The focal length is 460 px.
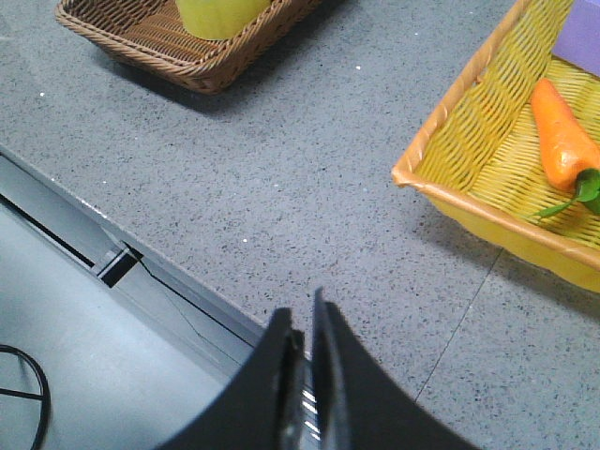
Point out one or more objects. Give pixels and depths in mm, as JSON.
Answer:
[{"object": "carrot", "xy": [562, 141], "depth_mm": 346}, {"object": "yellow basket", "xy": [469, 178], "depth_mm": 367}]

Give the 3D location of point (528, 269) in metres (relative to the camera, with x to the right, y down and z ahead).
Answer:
(0.170, 0.041, 0.342)

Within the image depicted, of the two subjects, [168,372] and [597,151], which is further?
[168,372]

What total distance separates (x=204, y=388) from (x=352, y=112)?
96.6 cm

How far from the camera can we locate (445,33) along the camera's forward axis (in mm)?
522

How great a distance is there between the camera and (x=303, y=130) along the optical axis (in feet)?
1.50

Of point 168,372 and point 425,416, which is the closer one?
point 425,416

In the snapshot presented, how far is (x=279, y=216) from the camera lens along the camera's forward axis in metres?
0.40

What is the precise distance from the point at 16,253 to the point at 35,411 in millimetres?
553

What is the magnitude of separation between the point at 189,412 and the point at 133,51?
975 millimetres

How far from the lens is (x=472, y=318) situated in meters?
0.33

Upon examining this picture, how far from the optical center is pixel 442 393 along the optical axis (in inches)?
11.81

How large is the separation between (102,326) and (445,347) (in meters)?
1.24

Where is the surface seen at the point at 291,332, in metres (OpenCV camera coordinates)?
(-0.001, 0.025, 0.097)

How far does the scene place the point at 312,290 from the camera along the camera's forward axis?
0.35 meters

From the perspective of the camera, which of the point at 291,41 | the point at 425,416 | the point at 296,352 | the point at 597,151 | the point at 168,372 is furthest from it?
the point at 168,372

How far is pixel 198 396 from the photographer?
1.19 metres

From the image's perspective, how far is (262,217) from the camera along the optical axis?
40.0 cm
